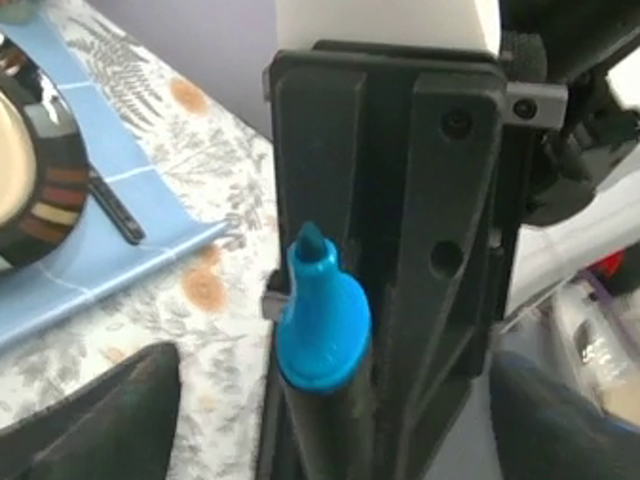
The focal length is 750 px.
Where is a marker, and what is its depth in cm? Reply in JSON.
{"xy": [325, 317], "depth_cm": 13.1}
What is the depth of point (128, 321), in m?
0.49
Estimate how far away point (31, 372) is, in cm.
41.6
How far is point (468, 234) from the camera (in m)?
0.18
